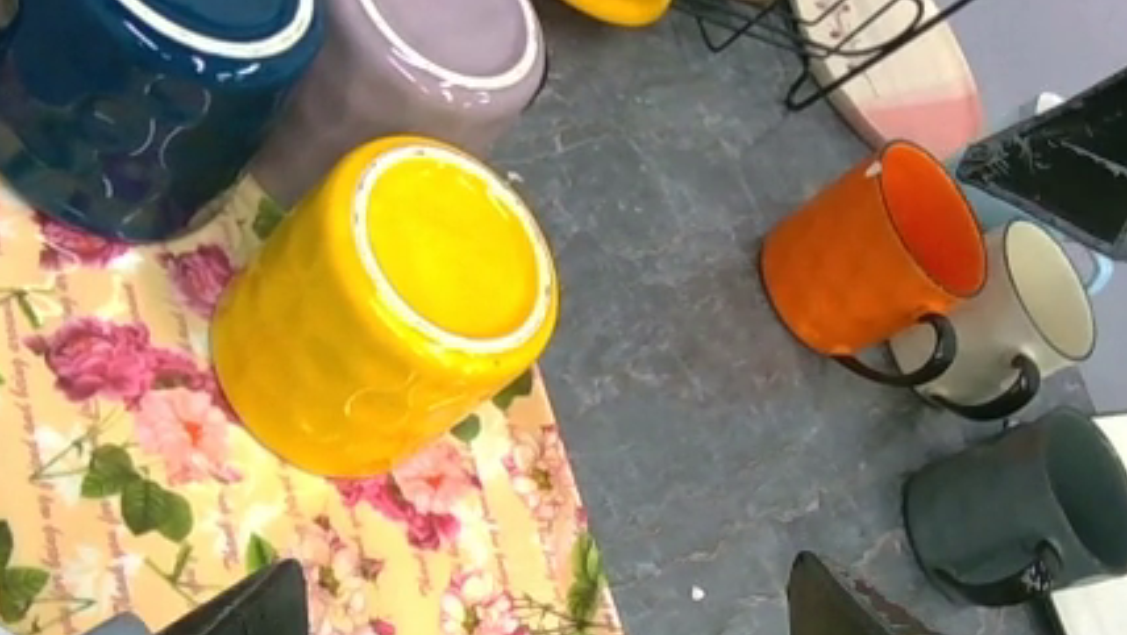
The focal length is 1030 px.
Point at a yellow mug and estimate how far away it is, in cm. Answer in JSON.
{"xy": [396, 296], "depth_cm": 28.8}
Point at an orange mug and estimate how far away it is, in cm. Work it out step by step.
Pixel: (875, 256)
Opposite edges: (822, 190), (952, 359)
Apparent size = sqrt((952 - 822)^2 + (359 - 190)^2) = 213 px
True size ≈ 11.0 cm
Distance = focal length * true size / apparent size = 1030 * 11.0 / 213 = 53.2 cm
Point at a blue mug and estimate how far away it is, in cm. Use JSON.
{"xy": [138, 51], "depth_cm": 26.8}
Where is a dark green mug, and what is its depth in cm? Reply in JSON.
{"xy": [1022, 517], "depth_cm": 49.9}
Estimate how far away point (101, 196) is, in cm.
31.3
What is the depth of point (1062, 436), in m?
0.53
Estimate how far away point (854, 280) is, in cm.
51.1
